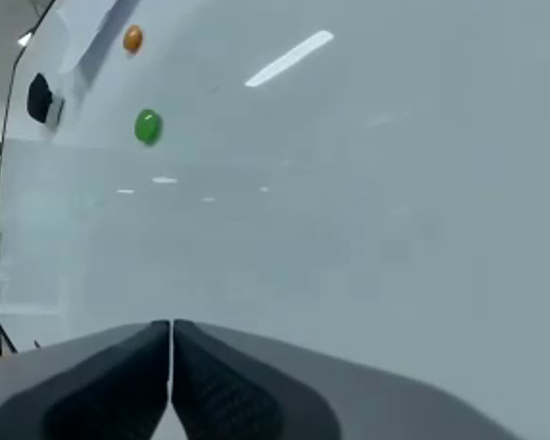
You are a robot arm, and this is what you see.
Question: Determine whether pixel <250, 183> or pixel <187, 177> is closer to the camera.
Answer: pixel <250, 183>

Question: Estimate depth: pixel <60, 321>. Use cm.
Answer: 33.4

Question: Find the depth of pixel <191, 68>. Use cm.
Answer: 21.3

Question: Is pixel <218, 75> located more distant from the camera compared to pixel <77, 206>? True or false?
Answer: false

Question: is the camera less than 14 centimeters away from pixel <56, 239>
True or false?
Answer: false

